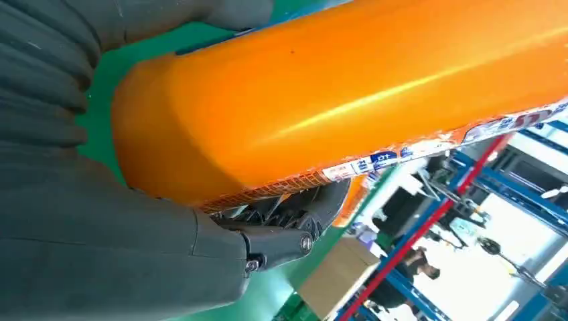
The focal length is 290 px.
(1) In the actual world, the spot at x=411, y=175 is how far from the spot at x=368, y=180?
1: 11.0 inches 2: 69.0 inches 3: 37.4 inches 4: 20.3 inches
Solution: 4
(2) Depth-wise, the spot at x=411, y=175 or the spot at x=368, y=180: which comes first?
1: the spot at x=411, y=175 2: the spot at x=368, y=180
Solution: 2
